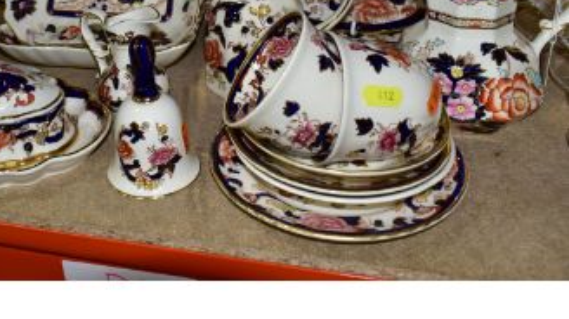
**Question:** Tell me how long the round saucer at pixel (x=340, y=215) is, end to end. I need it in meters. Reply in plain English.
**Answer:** That's around 0.16m.

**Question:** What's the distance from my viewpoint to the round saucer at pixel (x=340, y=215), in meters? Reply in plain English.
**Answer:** It's about 0.74m away.

